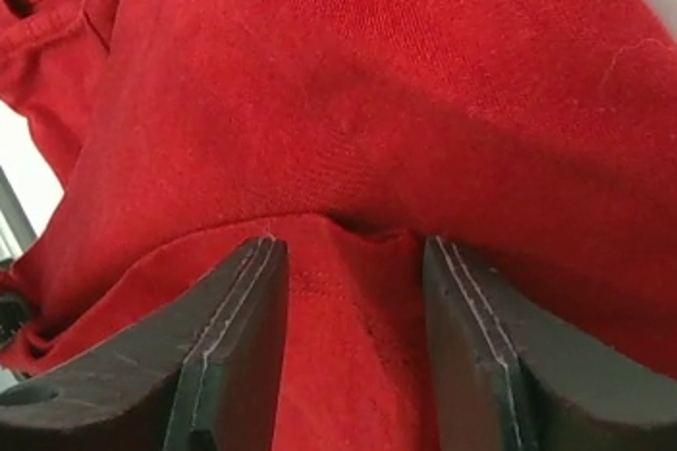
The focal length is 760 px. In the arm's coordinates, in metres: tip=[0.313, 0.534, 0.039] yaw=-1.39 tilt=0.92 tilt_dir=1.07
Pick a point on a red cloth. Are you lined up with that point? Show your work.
Red cloth: pixel (363, 41)
Where the gripper would land, going straight down: (354, 235)
Error right in the image ≈ 0.000 m
Error up in the image ≈ 0.039 m
Image right, in the arm's axes = (cos(yaw), sin(yaw)) = (cos(-1.39), sin(-1.39)) = (0.180, -0.984)
Image up, in the arm's axes = (-sin(yaw), cos(yaw)) = (0.984, 0.180)
Move = error right × image right + error up × image up = 0.000 × (0.180, -0.984) + 0.039 × (0.984, 0.180) = (0.038, 0.007) m
New position = tip + move = (0.313, 0.534) + (0.038, 0.007) = (0.351, 0.541) m
Distance to move = √(0.038² + 0.007²) = 0.039 m
Lined up (within 0.02 m)? 0.039 ≥ 0.02, so no
